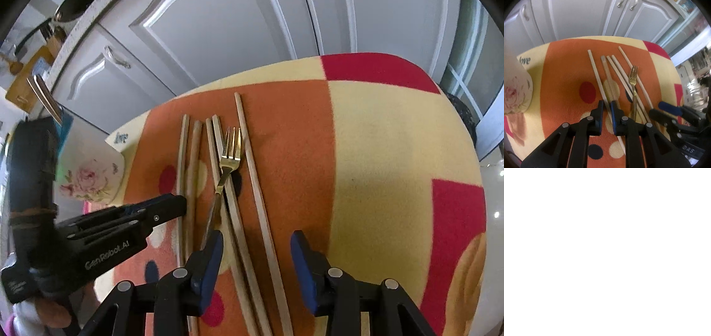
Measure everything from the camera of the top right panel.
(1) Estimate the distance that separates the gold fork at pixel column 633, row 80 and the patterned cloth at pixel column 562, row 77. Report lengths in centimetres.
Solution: ~13.0 cm
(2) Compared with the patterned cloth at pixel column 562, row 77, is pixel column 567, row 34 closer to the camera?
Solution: no
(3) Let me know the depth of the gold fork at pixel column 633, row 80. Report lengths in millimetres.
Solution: ~145 mm
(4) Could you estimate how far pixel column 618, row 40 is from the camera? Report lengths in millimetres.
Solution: ~179 mm
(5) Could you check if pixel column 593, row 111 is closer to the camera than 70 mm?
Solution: no
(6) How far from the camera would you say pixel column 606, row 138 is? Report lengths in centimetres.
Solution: ~11.1 cm
